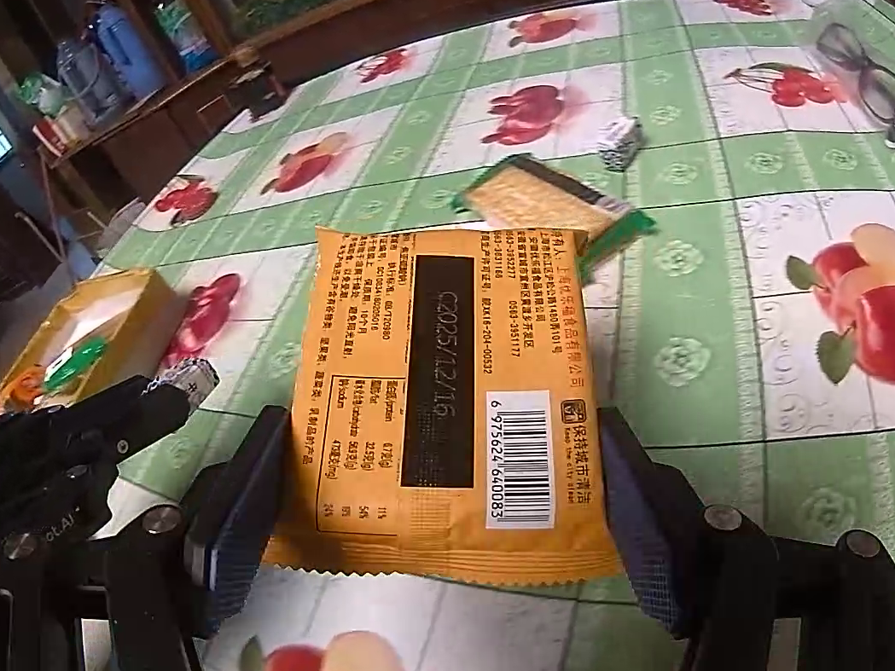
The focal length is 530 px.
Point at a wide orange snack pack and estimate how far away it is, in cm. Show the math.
Location: (444, 390)
Edge pixels: (292, 405), (594, 406)
Apparent span = sqrt((594 - 292)**2 + (406 - 405)**2) = 302 px
Real span ~ 6.6 cm
Depth = focal length * real span / apparent span = 530 * 6.6 / 302 = 11.6 cm
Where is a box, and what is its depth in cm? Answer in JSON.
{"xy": [130, 309], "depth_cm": 30.9}
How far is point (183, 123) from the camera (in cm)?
142.3
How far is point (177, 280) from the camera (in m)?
0.403
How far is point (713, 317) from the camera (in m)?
0.199
